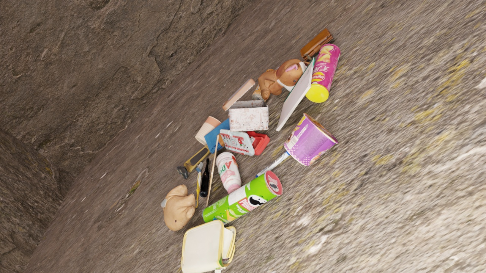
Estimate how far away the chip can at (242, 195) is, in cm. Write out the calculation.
Edges: (204, 221), (280, 180)
Real size across the line of sight ≈ 23.3 cm
Apparent size = √((280 − 204)² + (221 − 180)²) = 86 px
Focal length ≈ 350 px
Depth = focal length × real size ÷ apparent size = 350 × 23.3 ÷ 86 = 94.8 cm
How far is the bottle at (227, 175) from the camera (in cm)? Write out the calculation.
Edges: (222, 152), (235, 190)
Real size across the line of sight ≈ 12.5 cm
Apparent size = √((235 − 222)² + (190 − 152)²) = 40 px
Depth = focal length × real size ÷ apparent size = 350 × 12.5 ÷ 40 = 109.4 cm
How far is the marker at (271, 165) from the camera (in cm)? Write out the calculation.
Edges: (257, 177), (288, 153)
Real size across the line of sight ≈ 11.3 cm
Apparent size = √((288 − 257)² + (177 − 153)²) = 39 px
Depth = focal length × real size ÷ apparent size = 350 × 11.3 ÷ 39 = 101.4 cm
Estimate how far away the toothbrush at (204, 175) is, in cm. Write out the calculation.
Edges: (207, 158), (203, 197)
Real size across the line of sight ≈ 14.4 cm
Apparent size = √((207 − 203)² + (197 − 158)²) = 39 px
Depth = focal length × real size ÷ apparent size = 350 × 14.4 ÷ 39 = 129.2 cm
